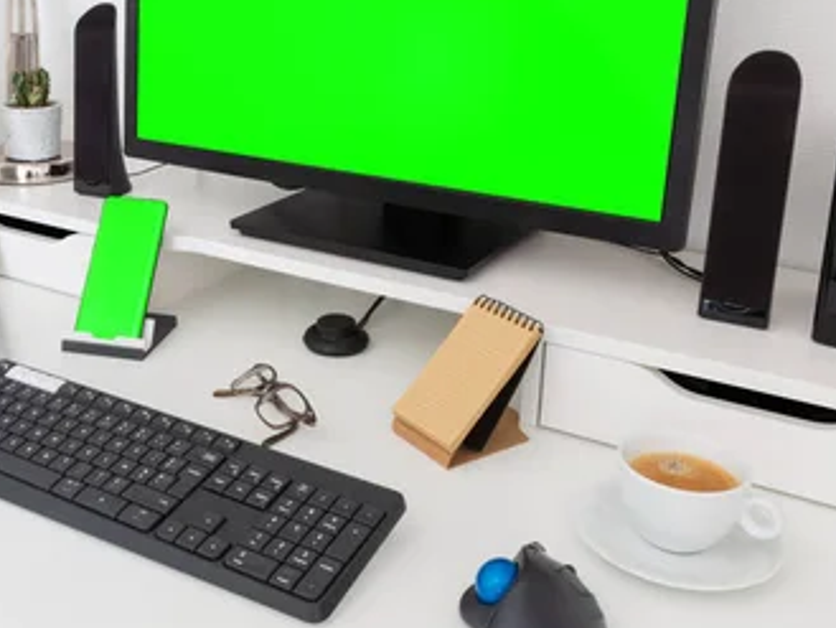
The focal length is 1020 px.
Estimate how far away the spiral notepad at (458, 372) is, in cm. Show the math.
Opposite edges: (535, 319), (432, 459)
Actual span: about 14.5 cm
Span in pixels = sqrt((535 - 432)^2 + (459 - 319)^2) = 174 px
Depth = focal length * actual span / span in pixels = 1020 * 14.5 / 174 = 85.0 cm
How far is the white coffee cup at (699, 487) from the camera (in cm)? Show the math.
Opposite edges: (622, 509), (777, 509)
Actual span: about 10.5 cm
Span in pixels = 777 - 622 = 155 px
Depth = focal length * actual span / span in pixels = 1020 * 10.5 / 155 = 69.1 cm
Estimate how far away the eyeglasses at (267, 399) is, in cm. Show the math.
Opposite edges: (212, 392), (317, 421)
Actual span: about 10.0 cm
Span in pixels = sqrt((317 - 212)^2 + (421 - 392)^2) = 109 px
Depth = focal length * actual span / span in pixels = 1020 * 10.0 / 109 = 93.6 cm
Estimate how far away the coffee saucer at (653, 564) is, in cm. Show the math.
Opposite edges: (576, 519), (782, 564)
Actual span: about 14.5 cm
Span in pixels = sqrt((782 - 576)^2 + (564 - 519)^2) = 211 px
Depth = focal length * actual span / span in pixels = 1020 * 14.5 / 211 = 70.1 cm
